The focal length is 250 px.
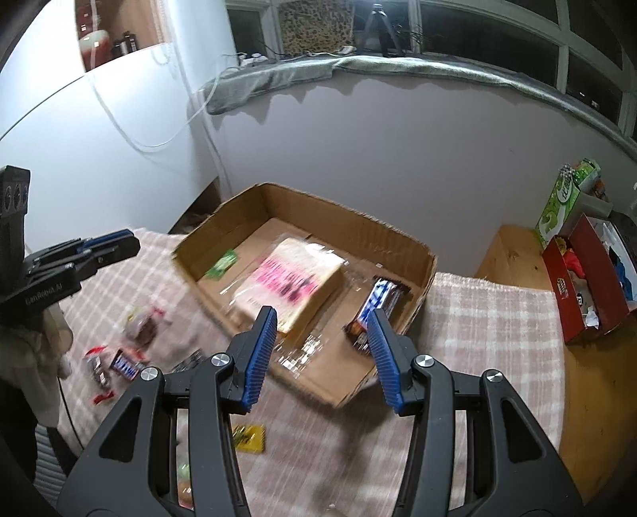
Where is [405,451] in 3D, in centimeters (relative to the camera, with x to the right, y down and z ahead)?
(7.4, 17.4, 15.0)

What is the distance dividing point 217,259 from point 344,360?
21.4 cm

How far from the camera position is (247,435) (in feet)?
0.562

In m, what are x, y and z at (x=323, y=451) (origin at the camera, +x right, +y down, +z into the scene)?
(0.003, 0.175, 0.162)

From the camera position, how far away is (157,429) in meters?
0.043

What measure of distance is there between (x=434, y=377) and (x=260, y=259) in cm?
27.7

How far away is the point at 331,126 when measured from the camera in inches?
22.73

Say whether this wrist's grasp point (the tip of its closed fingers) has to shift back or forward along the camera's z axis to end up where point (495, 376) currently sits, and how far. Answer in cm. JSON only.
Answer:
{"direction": "back", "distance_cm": 6.8}

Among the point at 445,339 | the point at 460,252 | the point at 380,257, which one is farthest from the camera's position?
the point at 460,252

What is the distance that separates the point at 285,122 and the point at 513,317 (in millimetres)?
660

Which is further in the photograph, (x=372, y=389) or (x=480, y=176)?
(x=480, y=176)

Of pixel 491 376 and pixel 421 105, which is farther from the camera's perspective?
pixel 421 105

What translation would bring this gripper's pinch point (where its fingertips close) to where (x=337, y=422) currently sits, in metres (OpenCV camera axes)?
(0.015, 0.116, 0.050)

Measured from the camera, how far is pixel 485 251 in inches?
28.28

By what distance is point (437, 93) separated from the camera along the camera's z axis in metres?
0.431

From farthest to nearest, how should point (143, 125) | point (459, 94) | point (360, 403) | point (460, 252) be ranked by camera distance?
1. point (460, 252)
2. point (143, 125)
3. point (459, 94)
4. point (360, 403)

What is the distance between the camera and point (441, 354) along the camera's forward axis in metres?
0.205

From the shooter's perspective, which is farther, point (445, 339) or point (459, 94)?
point (459, 94)

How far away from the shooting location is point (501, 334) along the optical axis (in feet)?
0.660

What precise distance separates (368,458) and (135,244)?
0.266 meters

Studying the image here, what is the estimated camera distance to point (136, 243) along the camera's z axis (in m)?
0.161

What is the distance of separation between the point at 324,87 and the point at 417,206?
425mm

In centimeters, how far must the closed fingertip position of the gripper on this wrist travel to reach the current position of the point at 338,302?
12.9

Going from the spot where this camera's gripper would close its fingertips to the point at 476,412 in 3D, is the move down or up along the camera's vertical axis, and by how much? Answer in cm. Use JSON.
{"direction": "down", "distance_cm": 1.9}

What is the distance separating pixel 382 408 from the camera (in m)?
0.182

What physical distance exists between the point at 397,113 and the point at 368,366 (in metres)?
0.546

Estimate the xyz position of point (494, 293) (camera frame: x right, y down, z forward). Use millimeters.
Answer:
(208, 51, 234)
